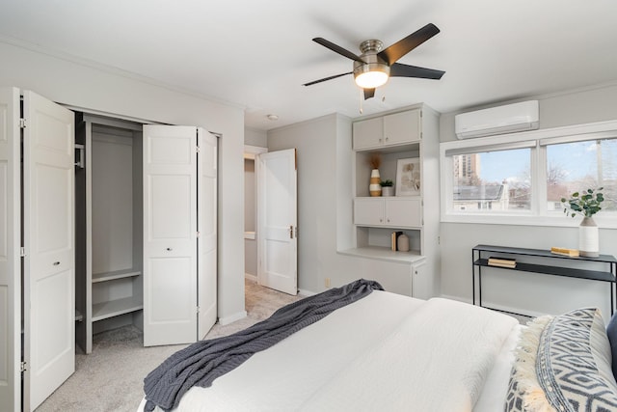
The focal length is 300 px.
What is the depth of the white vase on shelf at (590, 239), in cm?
285.7
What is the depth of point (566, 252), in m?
2.988
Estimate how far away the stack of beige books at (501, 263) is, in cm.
322.5
